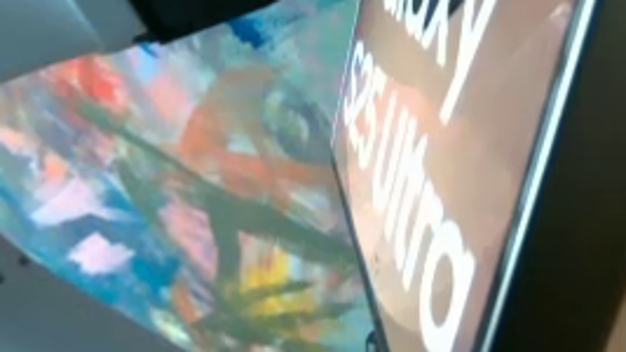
What depth does the camera see the surface at (174, 278) at?
A: 0.92 m
B: 1.40 m
C: 2.15 m
B
What depth does the camera see the surface at (350, 343) at?
A: 2.83 m
B: 1.40 m
B
What depth does the camera see the surface at (219, 306) at?
A: 1.02 m
B: 2.01 m
C: 2.82 m
D: 1.43 m
D
What depth does the camera see the surface at (33, 315) at?
A: 0.14 m
B: 0.09 m
C: 0.36 m
D: 0.23 m
C
What depth does the camera see the surface at (64, 106) at?
A: 1.94 m
B: 0.67 m
C: 0.40 m
D: 1.14 m
D
What depth does the camera see the surface at (127, 259) at?
A: 0.92 m
B: 1.40 m
B
